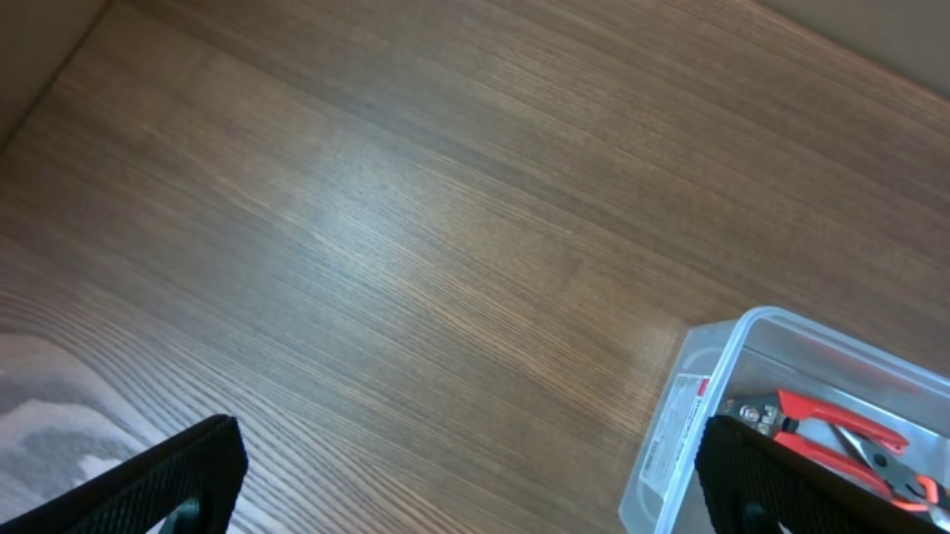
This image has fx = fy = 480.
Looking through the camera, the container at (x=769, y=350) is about 0.374 m away.
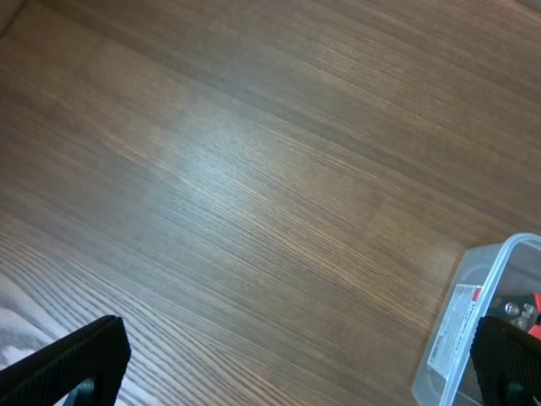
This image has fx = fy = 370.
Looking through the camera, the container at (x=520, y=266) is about 0.380 m away.
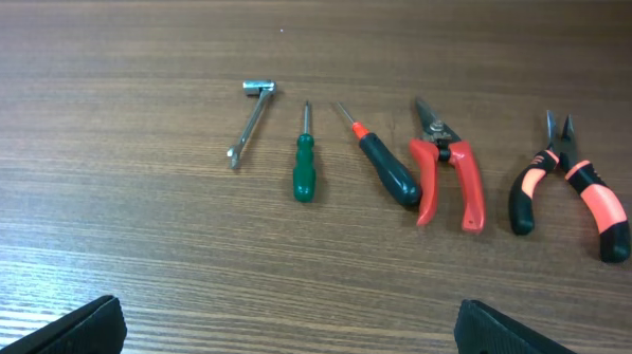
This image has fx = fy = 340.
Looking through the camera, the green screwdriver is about 0.273 m away.
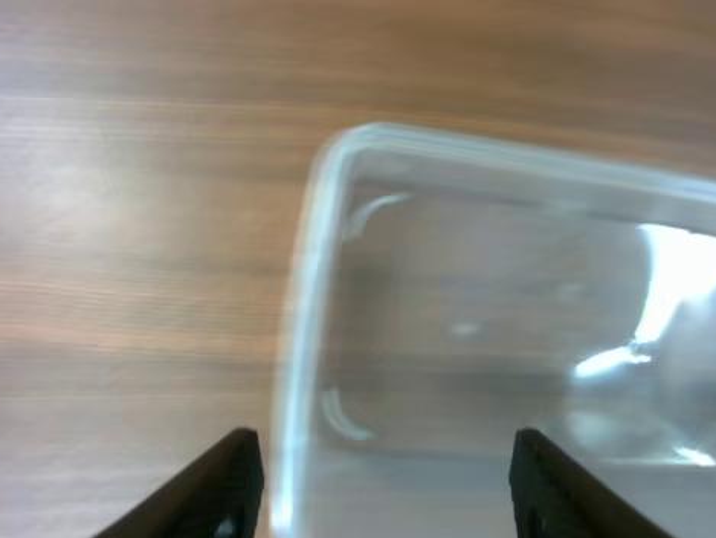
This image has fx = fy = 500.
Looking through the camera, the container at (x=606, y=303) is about 0.315 m away.
